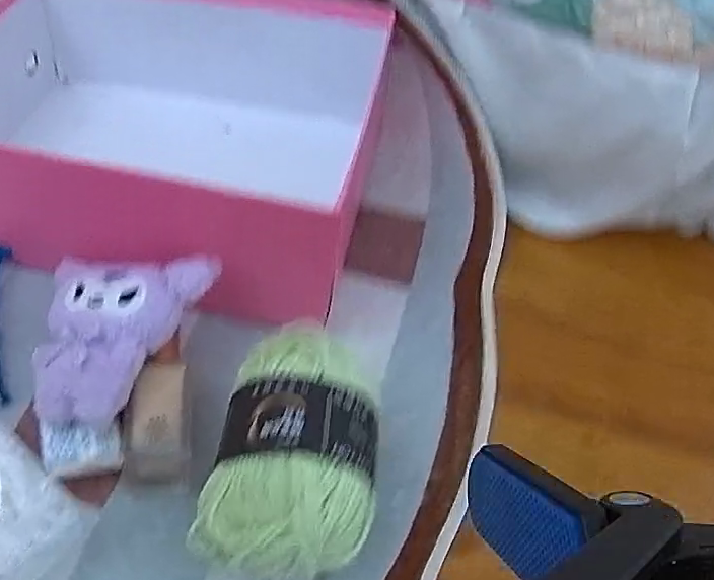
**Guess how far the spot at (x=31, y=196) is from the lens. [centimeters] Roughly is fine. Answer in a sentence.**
From the lens, the spot at (x=31, y=196) is about 40 cm away.

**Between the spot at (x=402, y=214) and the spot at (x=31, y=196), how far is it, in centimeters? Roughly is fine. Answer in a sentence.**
The spot at (x=31, y=196) and the spot at (x=402, y=214) sit about 26 cm from each other.

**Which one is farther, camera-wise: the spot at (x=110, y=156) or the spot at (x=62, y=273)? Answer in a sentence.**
Comparing the spot at (x=110, y=156) with the spot at (x=62, y=273), the object at greater depth is the spot at (x=110, y=156).

